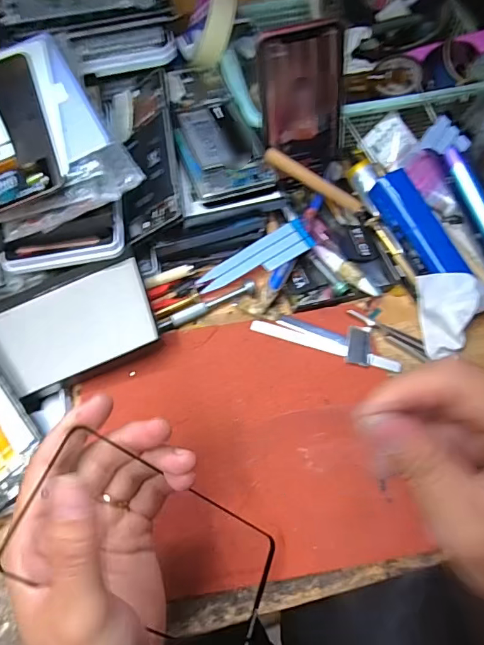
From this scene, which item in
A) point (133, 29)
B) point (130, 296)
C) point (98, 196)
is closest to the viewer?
point (98, 196)

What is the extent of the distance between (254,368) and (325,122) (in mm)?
232

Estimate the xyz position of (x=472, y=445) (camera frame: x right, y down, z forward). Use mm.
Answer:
(100, 53, 200)

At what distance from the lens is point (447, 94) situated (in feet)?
1.411

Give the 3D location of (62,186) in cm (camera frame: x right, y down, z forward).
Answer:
(-12.7, -9.6, 32.6)

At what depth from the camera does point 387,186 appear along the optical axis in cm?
40.0

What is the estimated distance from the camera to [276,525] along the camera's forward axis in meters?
0.336

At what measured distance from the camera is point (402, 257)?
0.419m

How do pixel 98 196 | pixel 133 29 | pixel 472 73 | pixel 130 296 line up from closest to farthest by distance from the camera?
pixel 98 196, pixel 130 296, pixel 133 29, pixel 472 73

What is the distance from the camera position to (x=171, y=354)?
1.310 ft

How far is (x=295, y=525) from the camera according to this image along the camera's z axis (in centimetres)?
33.7

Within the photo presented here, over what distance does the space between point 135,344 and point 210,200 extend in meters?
0.140

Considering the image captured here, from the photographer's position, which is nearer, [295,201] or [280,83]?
[280,83]

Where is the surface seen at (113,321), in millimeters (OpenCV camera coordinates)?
(-108, -1, 388)

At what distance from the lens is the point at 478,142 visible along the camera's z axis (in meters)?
0.408

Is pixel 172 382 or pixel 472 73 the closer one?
pixel 172 382

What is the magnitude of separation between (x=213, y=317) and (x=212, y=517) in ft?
0.552

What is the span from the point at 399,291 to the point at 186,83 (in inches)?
11.18

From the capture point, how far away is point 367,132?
0.464m

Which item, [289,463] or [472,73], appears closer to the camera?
[289,463]

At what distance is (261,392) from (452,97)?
32.8cm

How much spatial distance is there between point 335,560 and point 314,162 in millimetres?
349

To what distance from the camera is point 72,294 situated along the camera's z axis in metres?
0.413
